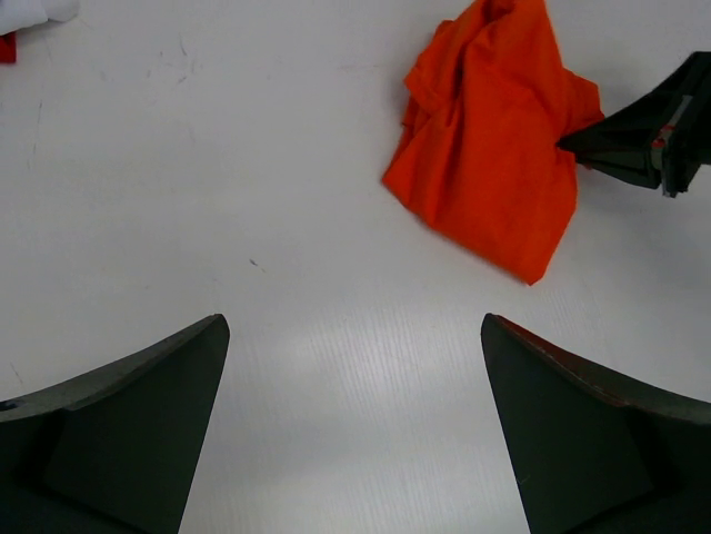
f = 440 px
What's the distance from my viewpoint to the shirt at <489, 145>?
roughly 0.355 m
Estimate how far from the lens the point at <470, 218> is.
roughly 0.358 m
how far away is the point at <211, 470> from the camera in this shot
roughly 0.318 m
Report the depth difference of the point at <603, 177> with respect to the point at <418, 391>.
roughly 0.083 m
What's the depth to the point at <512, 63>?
roughly 0.360 m
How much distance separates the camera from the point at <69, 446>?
roughly 0.069 m
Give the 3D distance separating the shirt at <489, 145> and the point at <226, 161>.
roughly 0.221 m
